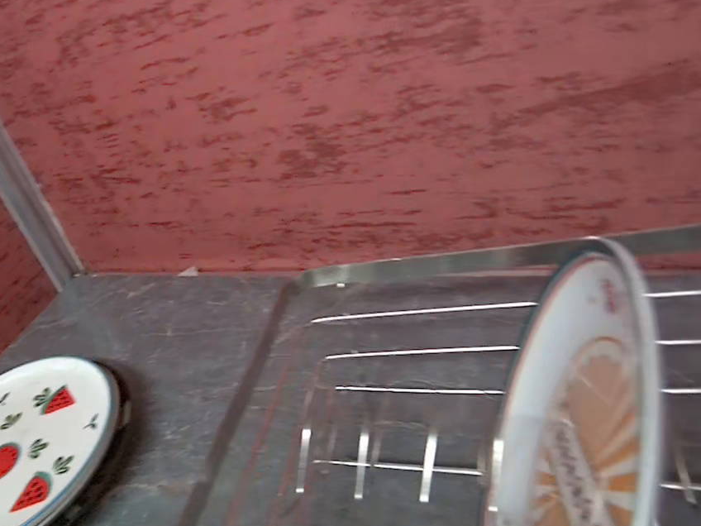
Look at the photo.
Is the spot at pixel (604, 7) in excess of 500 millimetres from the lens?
No.
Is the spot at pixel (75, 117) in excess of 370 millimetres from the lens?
Yes.
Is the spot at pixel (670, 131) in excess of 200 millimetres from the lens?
Yes.
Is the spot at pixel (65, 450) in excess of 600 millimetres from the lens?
No.
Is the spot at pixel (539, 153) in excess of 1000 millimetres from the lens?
No.
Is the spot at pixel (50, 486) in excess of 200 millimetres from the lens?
Yes.
